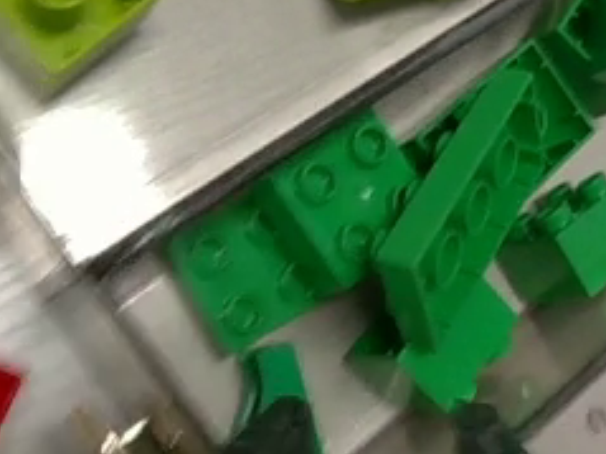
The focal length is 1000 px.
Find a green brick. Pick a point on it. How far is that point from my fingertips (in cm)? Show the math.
Where the fingertips would meet: at (381, 423), depth ≈ 14.9 cm
Green brick: at (247, 287), depth ≈ 24.2 cm
Forward = object depth - fingertip depth = 24.2 - 14.9 = 9.3 cm
Right of the fingertips ≈ -3.6 cm
Down from the fingertips ≈ -2.3 cm
Distance = √(forward² + right² + down²) = √(9.3² + (-3.6)² + (-2.3)²) = 10.2 cm
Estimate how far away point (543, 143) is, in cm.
27.4
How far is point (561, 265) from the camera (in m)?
0.26
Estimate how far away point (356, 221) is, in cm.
22.5
